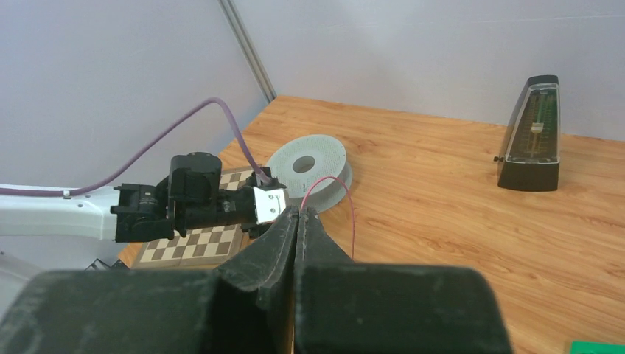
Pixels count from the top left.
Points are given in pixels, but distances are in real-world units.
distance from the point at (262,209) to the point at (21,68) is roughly 590 millimetres
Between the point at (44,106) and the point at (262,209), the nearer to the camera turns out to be the point at (262,209).
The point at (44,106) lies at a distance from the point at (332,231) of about 666 millimetres.
